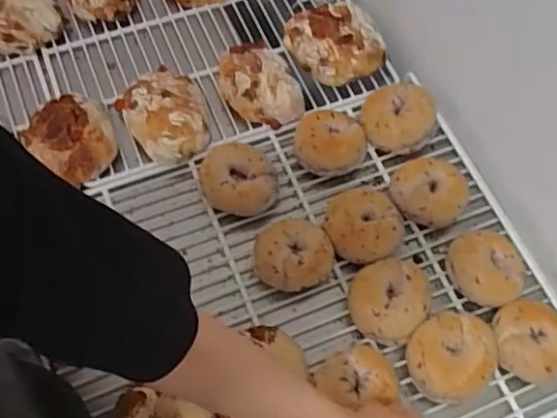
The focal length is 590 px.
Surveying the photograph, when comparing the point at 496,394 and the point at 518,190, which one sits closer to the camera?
the point at 496,394

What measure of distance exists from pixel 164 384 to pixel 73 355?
0.07 m

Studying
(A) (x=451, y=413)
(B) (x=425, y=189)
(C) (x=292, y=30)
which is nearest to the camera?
(A) (x=451, y=413)

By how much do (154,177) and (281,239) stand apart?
0.20 metres

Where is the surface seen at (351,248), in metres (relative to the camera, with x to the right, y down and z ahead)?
(0.089, 0.048, 0.718)

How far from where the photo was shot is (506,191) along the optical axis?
779 millimetres

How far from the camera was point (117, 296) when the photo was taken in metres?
0.41

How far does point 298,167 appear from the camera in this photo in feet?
2.63

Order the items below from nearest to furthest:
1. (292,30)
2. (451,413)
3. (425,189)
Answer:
(451,413)
(425,189)
(292,30)

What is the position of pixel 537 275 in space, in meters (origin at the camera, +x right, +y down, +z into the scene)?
(0.324, 0.083, 0.738)

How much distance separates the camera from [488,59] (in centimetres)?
72.6

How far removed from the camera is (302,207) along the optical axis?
0.78 meters

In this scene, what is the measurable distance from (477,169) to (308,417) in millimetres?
464

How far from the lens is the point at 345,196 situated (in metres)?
0.73

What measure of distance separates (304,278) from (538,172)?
31.8 centimetres

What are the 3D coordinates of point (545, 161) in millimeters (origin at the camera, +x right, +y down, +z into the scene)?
(323, -58, 711)

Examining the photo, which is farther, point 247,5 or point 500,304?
point 247,5

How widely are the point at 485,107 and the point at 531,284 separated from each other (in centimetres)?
23.2

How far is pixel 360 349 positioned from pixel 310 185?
0.769 feet

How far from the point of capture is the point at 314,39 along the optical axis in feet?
2.76

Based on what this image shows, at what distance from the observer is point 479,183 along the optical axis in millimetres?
792

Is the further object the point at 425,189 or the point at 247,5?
the point at 247,5

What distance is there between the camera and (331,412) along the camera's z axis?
490 millimetres
